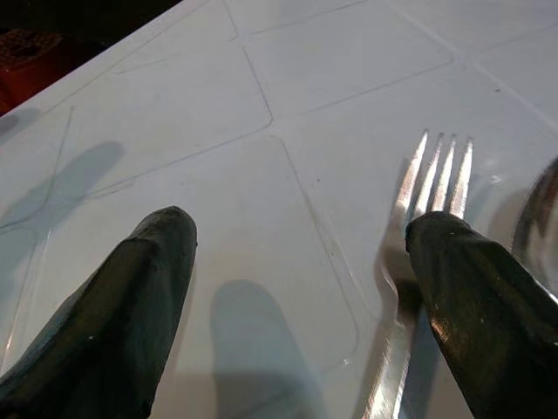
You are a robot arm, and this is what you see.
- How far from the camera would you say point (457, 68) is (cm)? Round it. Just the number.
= 19
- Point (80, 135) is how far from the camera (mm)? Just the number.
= 204
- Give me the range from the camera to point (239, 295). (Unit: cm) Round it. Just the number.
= 12
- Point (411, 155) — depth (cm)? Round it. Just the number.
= 15
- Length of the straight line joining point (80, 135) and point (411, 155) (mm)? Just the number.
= 180
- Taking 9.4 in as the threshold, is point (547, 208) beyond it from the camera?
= No
